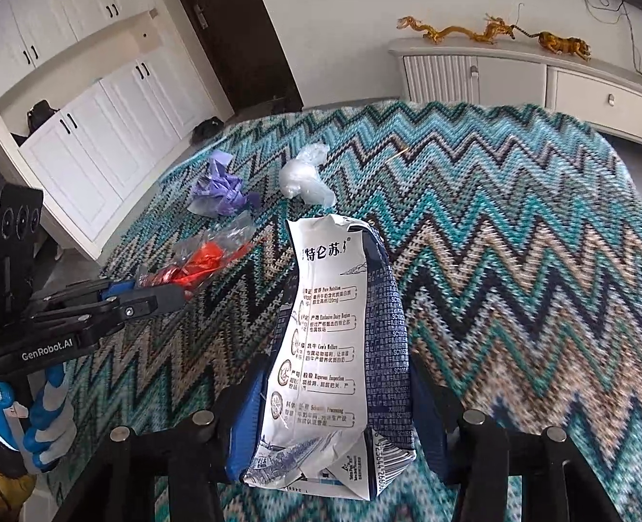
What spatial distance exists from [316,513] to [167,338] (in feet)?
0.56

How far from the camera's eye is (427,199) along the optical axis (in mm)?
217

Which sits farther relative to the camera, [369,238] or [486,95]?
[486,95]

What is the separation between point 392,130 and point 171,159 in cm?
227.4

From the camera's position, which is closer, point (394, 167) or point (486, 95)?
point (394, 167)

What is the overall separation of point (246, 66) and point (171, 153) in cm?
92.5

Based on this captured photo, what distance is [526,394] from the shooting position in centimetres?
11.0

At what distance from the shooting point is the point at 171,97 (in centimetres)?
188.6

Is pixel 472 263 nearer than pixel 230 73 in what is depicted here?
Yes

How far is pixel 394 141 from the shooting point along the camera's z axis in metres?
0.29

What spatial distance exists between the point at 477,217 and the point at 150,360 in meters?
0.27

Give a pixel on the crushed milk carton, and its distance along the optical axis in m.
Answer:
(338, 354), 0.111 m

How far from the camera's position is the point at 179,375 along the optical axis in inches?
7.18

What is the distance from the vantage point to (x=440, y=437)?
65 millimetres

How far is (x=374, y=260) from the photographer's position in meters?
0.13

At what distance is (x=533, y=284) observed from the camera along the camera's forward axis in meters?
0.14

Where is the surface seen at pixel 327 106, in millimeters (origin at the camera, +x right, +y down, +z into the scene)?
(27, -892, 1541)

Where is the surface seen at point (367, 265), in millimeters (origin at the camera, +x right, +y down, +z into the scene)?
(21, 2, 131)
